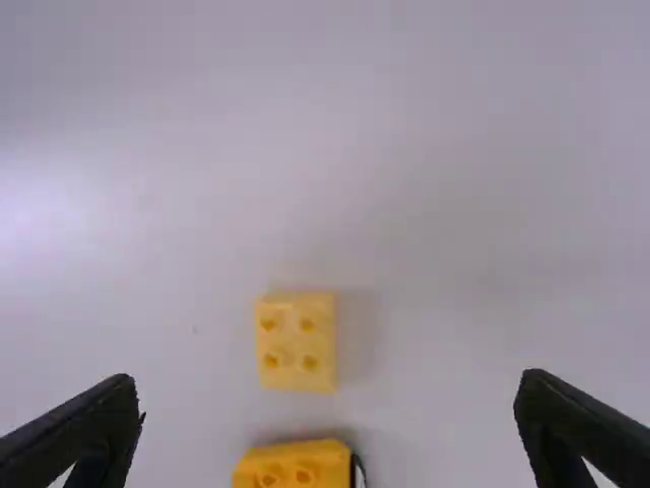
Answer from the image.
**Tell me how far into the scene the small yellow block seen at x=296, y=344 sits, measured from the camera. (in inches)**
Approximately 7 in

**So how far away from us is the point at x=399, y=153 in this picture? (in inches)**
Approximately 6 in

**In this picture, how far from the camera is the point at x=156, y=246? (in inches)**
Approximately 7 in

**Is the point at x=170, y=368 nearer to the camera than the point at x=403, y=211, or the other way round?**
The point at x=403, y=211

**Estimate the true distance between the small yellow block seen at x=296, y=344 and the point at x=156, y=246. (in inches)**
Approximately 3 in

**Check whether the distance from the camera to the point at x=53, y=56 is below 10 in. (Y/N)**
Y

